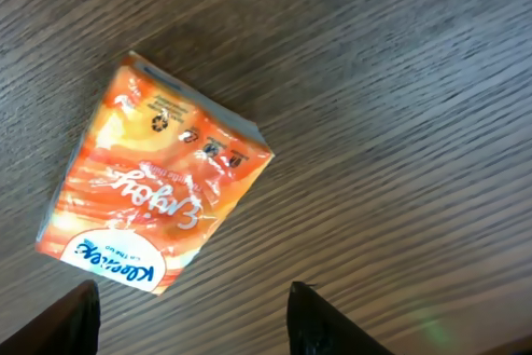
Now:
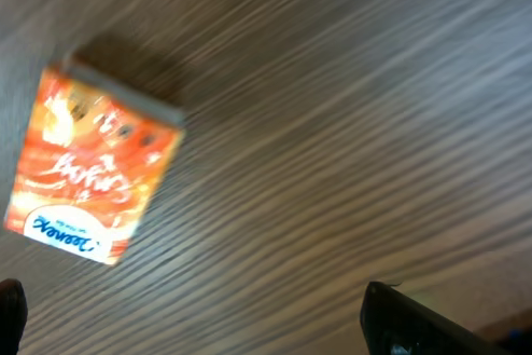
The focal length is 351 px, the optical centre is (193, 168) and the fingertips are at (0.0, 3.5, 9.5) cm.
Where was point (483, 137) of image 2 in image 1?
out of view
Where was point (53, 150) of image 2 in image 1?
[117, 165]
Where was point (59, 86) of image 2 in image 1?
[139, 90]
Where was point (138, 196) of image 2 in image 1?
[207, 222]
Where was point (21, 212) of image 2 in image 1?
[62, 234]
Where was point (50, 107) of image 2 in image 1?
[124, 113]
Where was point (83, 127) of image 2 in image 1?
[161, 141]
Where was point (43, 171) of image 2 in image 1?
[99, 188]
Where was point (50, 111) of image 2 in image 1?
[123, 118]
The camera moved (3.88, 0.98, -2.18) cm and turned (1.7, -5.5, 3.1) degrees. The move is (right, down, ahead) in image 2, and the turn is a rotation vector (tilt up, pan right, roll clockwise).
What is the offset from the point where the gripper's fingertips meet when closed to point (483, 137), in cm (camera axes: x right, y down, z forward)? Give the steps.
Same point in image 1: out of view, so can't triangulate
Depth by eye ≈ 16.1 cm
Right of the camera ≈ 13.5 cm
Down from the camera ≈ -1.4 cm
Offset = (right, down, depth) - fingertips = (13.5, -1.4, 16.1) - (0.0, 3.5, 9.5) = (13.5, -4.9, 6.6) cm
Would closing now pinch that exact spot? no
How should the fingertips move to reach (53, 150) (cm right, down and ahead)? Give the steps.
Same point in image 1: (117, 165)
Lens distortion: small
With the camera's turn undone = (117, 165) rotated by (-1.7, 5.5, -3.1) degrees = (152, 179)
Shift in x = 152 - 53 = 99 px
Pixels from centre = 152 - 193 = -41 px
Depth = (focal length × move right - pixels from centre × move ahead) / shift = (351 × 3.88 - (-41) × (-2.18)) / 99 = (1361.88 - 89.38) / 99 = 1272.5 / 99 = 12.9 cm
Right of the camera = (x - centre x) × depth / focal length = (53 - 193) × 12.9 / 351 = -5.1 cm
Down from the camera = (y - centre y) × depth / focal length = (150 - 168) × 12.9 / 351 = -0.7 cm
Offset = (right, down, depth) - fingertips = (-5.1, -0.7, 12.9) - (0.0, 3.5, 9.5) = (-5.1, -4.2, 3.4) cm
Would closing now pinch that exact spot? no
